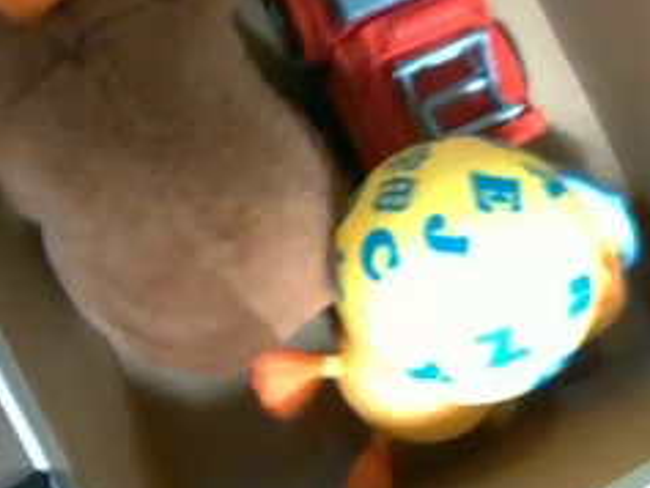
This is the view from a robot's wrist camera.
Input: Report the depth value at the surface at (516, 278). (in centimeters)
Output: 19.6 centimeters
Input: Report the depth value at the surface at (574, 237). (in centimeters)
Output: 20.2 centimeters
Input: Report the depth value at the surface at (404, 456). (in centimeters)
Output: 27.7 centimeters
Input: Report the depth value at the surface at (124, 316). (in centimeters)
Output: 21.7 centimeters
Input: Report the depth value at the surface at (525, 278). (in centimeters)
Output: 19.7 centimeters
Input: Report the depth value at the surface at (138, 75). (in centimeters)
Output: 19.7 centimeters
